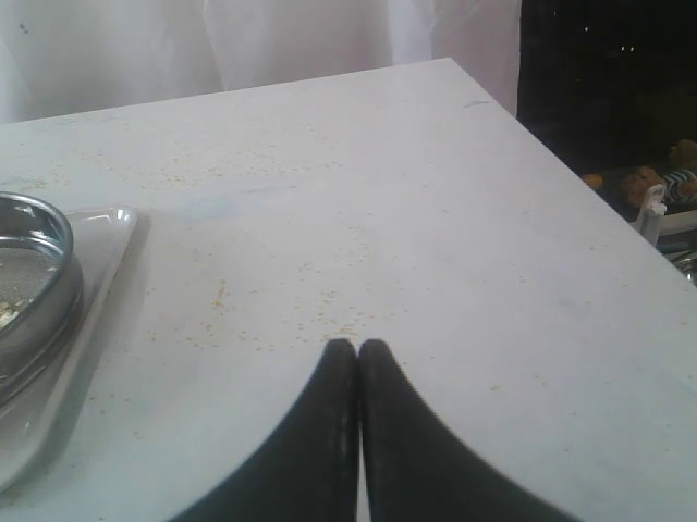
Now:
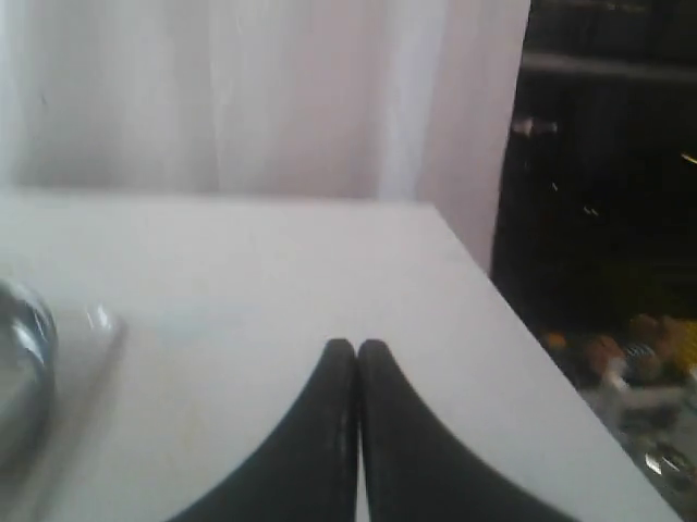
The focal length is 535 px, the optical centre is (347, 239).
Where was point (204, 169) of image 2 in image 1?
[197, 56]
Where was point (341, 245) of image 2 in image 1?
[354, 112]
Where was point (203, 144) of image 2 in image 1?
[190, 27]
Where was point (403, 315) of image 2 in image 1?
[427, 173]
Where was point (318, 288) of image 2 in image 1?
[335, 160]
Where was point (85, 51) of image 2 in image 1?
out of view
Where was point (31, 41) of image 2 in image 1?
out of view
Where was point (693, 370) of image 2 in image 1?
out of view
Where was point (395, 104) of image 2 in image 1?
out of view
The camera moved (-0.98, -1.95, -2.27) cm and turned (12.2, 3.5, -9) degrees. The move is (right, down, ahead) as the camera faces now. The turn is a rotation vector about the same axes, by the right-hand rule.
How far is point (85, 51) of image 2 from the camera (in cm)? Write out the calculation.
Same point in image 1: out of view, so can't triangulate
Depth by eye: about 68.3 cm
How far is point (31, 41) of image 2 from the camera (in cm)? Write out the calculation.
Same point in image 1: out of view, so can't triangulate
Depth by eye: about 67.0 cm
